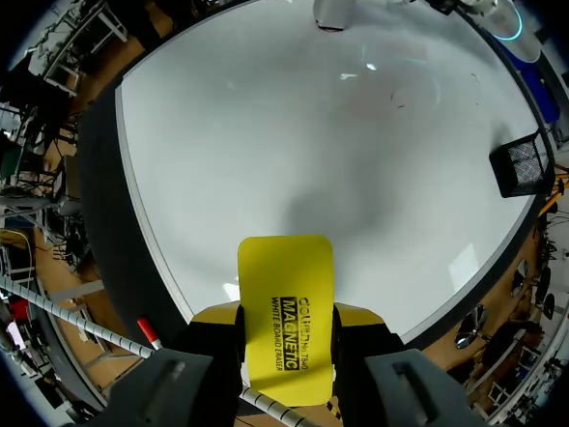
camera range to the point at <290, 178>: 197 mm
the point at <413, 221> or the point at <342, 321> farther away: the point at <413, 221>
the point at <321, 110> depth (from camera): 197 mm
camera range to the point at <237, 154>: 202 mm
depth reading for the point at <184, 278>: 203 mm
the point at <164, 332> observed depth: 210 mm
